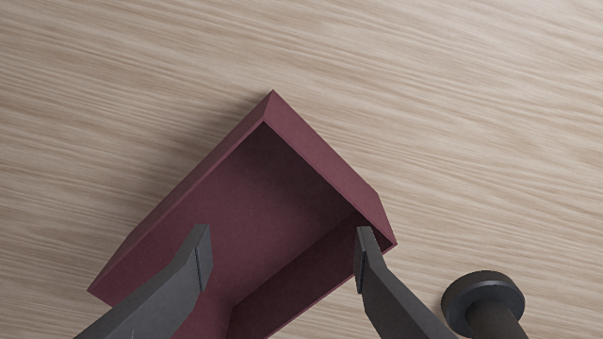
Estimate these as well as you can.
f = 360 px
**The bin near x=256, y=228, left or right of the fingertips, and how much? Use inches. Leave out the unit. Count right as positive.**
-1.7

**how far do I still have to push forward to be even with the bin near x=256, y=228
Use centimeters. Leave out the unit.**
18.7

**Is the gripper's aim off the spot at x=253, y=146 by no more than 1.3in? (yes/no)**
No

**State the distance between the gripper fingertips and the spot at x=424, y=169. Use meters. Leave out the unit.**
0.235

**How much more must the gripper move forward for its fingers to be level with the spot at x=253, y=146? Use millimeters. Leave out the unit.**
186

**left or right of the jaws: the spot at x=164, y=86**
left

